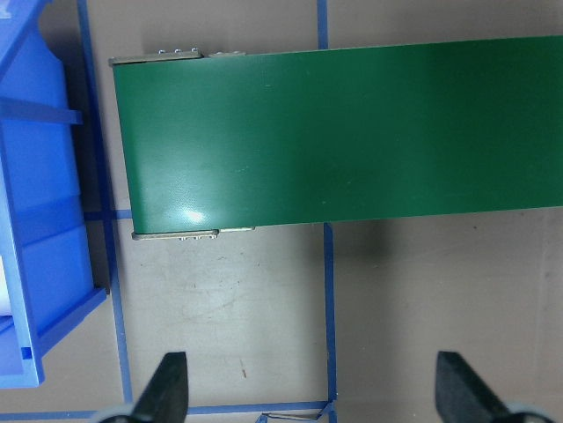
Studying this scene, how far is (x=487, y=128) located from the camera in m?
0.36

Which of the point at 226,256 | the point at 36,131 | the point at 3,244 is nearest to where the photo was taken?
the point at 3,244

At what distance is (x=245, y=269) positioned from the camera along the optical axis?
1.487ft

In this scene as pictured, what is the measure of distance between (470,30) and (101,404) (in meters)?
0.58

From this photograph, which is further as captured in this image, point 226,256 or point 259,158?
point 226,256

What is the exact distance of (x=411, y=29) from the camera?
41.1cm

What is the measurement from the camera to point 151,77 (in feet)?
1.16

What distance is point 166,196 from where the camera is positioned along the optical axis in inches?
14.57

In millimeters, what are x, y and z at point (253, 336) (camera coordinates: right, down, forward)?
(-34, 140, 466)

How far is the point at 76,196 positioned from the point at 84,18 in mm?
180

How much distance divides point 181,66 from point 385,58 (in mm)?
176

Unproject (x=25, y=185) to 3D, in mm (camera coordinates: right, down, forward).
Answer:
(-213, -23, 336)

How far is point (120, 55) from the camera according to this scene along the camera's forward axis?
1.360ft

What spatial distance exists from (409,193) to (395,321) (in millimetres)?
170

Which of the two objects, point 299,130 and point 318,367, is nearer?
point 299,130

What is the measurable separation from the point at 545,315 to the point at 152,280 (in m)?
0.45

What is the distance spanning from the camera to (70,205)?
411 mm

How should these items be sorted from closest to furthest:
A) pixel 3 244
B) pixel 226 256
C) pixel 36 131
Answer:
pixel 3 244 < pixel 36 131 < pixel 226 256

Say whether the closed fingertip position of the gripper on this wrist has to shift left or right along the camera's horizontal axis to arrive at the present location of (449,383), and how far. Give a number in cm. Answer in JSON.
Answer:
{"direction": "right", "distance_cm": 4.2}

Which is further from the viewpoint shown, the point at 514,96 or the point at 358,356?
the point at 358,356

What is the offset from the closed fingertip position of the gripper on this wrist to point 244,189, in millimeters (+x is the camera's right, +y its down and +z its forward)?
(-48, -79, 209)

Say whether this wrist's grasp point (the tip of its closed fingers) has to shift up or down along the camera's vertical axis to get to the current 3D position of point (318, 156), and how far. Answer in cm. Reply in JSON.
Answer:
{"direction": "up", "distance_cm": 10.8}

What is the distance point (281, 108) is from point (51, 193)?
0.23 meters

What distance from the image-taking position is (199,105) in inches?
14.05

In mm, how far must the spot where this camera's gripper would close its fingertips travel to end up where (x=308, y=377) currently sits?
343

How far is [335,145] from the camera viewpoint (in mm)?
363

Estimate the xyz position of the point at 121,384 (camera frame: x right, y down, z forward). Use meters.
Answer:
(-0.189, 0.200, 0.476)
